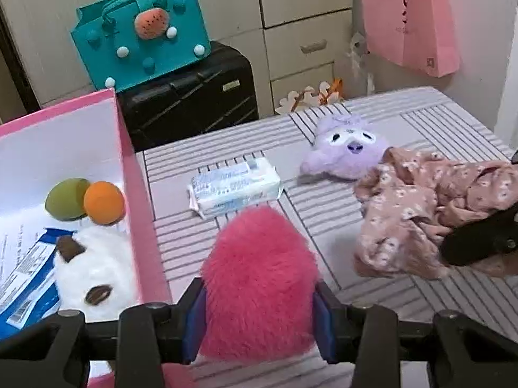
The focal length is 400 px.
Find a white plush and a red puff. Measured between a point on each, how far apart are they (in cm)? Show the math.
White plush: pixel (107, 261), depth ≈ 24.0 cm
Red puff: pixel (260, 271), depth ≈ 13.8 cm
Gap across the image ≈ 9.8 cm
Depth gap = 24.0 − 13.8 = 10.2 cm
Total distance = √(gap across the image² + depth gap²) = √(9.8² + 10.2²) = 14.1 cm
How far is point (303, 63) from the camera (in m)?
1.25
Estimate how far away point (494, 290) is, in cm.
26.0
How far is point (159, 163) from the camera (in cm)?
42.7
